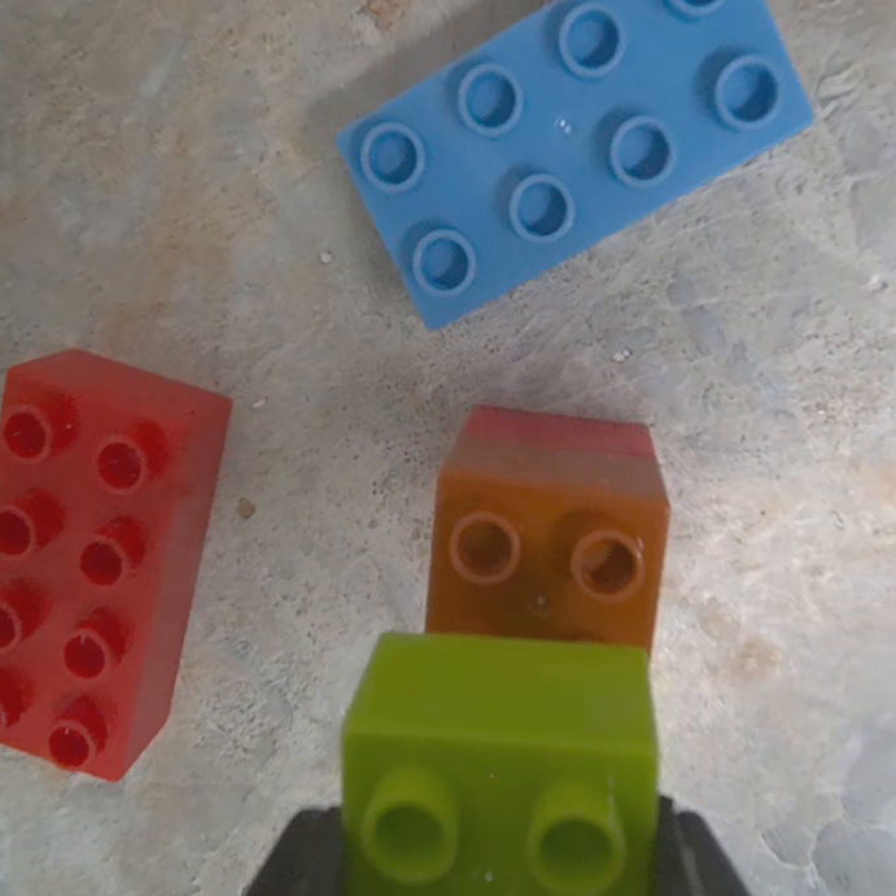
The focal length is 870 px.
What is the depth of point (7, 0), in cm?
14.4
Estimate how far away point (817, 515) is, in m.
0.147
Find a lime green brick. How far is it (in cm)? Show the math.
Pixel: (494, 735)
Endpoints: (346, 829), (651, 847)
Size in the image = sqrt((651 - 346)**2 + (847 - 829)**2) = 306 px
Actual size ~ 2.9 cm
Distance = focal length * actual size / size in the image = 870 * 2.9 / 306 = 8.2 cm
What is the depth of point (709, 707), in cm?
15.4
